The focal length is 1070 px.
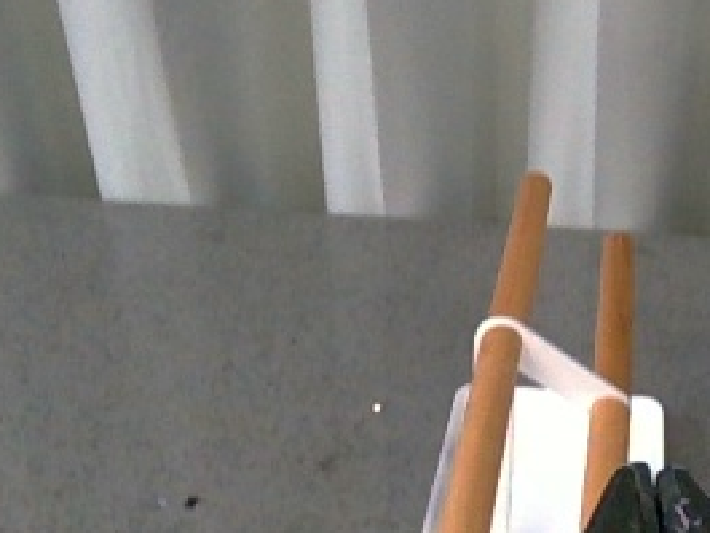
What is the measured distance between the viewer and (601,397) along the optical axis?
1.213 feet

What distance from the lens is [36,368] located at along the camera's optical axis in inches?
23.76

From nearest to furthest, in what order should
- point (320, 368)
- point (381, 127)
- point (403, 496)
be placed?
point (403, 496), point (320, 368), point (381, 127)

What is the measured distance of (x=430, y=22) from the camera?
0.66 meters

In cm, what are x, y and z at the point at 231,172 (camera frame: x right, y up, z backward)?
(-8.3, 6.5, -76.9)

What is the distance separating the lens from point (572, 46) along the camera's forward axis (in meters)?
0.64

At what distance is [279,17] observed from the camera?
700mm

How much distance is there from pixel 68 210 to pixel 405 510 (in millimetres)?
382

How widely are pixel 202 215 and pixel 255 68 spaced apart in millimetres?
106

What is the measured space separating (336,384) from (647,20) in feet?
0.92

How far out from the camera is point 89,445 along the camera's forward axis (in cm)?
54.4

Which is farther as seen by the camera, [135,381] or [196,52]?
[196,52]

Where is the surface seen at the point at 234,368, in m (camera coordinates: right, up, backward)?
(-0.063, -0.055, -0.591)

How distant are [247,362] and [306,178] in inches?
7.90

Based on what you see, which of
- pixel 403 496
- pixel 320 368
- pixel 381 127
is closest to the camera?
pixel 403 496

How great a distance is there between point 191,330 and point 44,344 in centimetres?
7.9

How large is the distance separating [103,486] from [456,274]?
25.1cm

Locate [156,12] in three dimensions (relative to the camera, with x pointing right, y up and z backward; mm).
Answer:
(-118, 155, -683)

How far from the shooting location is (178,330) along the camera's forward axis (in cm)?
62.7

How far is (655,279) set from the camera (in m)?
0.65

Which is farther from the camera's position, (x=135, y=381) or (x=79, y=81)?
(x=79, y=81)

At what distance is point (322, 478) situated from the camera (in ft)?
1.67

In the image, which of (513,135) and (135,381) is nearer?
(135,381)
